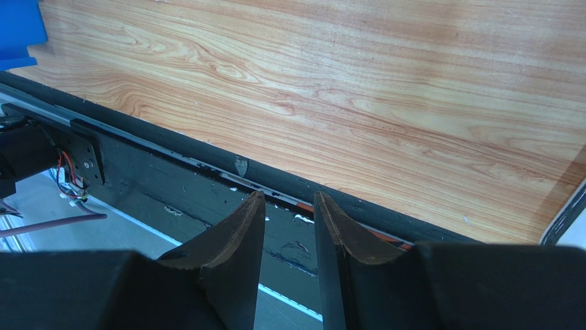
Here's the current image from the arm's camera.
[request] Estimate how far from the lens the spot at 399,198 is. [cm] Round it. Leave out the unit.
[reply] 22
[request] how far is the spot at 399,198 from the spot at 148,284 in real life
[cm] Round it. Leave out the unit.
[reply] 21
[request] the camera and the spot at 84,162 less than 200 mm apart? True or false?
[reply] False
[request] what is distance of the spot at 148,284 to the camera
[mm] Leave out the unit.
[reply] 36
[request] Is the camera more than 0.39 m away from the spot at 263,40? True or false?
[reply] False
